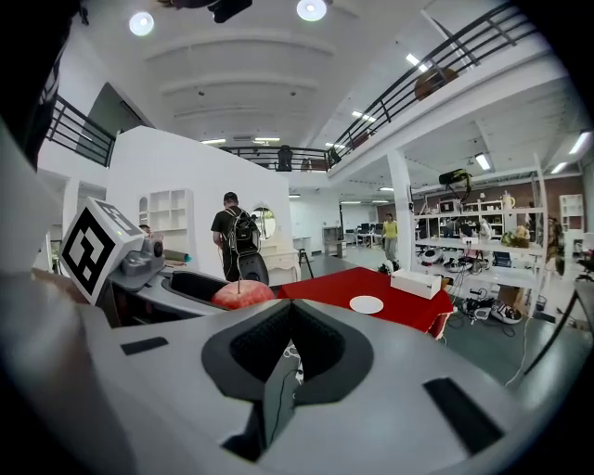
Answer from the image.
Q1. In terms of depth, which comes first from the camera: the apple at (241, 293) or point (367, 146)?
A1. the apple at (241, 293)

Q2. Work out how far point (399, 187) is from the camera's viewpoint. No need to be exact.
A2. about 206 cm

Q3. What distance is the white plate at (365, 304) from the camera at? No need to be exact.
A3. about 57 cm

